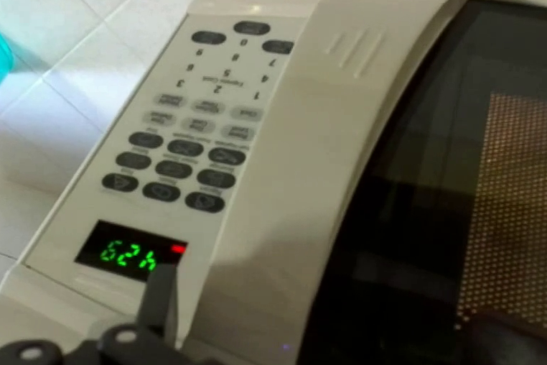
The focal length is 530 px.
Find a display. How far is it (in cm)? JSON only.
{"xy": [123, 251], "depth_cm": 19.4}
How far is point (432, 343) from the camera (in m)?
0.158
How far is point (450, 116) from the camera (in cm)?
20.6
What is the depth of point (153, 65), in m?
0.254
